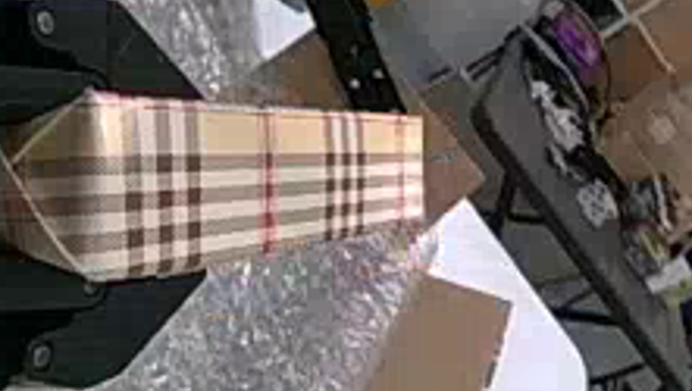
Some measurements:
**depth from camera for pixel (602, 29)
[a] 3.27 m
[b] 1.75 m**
a

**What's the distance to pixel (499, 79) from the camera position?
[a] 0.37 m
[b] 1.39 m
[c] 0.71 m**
b

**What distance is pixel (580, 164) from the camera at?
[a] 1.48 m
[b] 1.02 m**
a

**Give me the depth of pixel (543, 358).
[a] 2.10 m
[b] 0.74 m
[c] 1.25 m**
b

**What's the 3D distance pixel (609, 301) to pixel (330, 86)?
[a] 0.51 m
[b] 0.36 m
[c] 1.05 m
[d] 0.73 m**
c

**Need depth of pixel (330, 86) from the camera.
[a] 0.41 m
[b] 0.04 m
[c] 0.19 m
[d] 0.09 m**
a

